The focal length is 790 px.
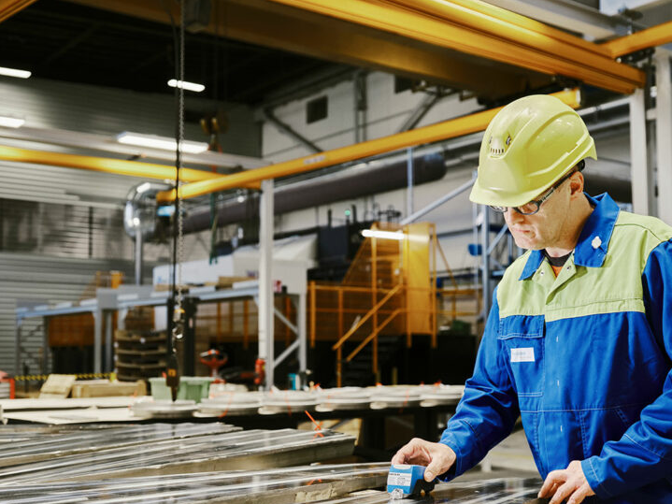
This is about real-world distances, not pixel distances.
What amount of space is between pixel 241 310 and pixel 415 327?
3881 mm

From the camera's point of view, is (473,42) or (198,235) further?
(198,235)

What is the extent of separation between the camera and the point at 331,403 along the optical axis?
209 inches

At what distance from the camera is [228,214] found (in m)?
20.6

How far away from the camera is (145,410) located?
446cm

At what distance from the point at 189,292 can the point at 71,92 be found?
11.7m

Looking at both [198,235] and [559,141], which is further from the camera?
[198,235]

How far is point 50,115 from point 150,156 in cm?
1242

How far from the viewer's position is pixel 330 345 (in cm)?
1486

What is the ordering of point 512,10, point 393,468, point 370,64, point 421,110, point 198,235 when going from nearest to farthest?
point 393,468
point 512,10
point 370,64
point 421,110
point 198,235

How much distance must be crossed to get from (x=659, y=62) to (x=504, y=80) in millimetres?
2499

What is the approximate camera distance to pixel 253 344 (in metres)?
16.1

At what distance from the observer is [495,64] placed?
29.6 feet

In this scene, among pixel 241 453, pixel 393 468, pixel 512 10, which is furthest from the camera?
pixel 512 10

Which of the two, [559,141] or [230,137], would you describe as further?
[230,137]

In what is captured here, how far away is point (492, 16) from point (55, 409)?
4571 mm

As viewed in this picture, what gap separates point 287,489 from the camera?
1.78 meters

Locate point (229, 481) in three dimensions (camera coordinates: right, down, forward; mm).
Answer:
(-258, 554, 1917)

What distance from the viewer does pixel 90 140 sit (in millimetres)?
10823

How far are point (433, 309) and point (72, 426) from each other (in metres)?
11.7

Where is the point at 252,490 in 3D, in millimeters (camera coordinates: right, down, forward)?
(-186, 533, 1774)

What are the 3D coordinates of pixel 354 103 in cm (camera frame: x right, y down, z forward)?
(51, -408, 2183)

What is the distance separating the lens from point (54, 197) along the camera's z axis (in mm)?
22741
